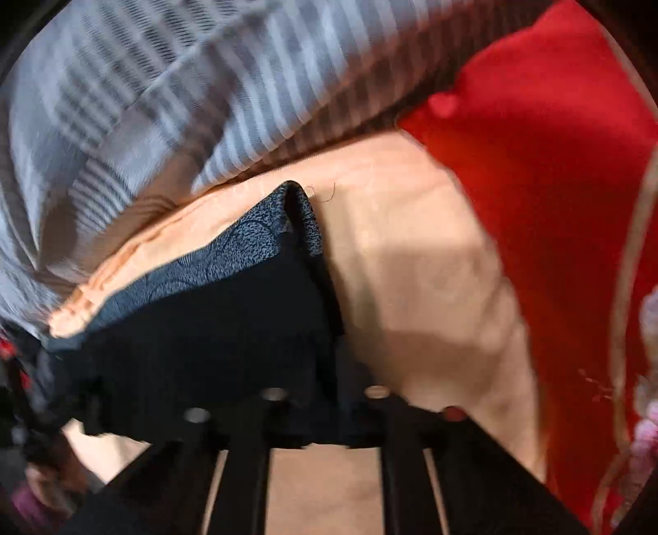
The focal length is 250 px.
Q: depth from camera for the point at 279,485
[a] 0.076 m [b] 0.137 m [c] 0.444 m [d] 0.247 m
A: b
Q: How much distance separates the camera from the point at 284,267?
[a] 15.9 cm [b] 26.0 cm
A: a
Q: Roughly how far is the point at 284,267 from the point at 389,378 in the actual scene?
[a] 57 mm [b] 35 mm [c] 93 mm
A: c
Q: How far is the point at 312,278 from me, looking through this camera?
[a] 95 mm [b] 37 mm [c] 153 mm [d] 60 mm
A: c
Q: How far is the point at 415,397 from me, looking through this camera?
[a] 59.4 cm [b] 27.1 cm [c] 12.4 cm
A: c
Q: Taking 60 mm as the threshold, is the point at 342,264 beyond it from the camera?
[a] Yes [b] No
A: a
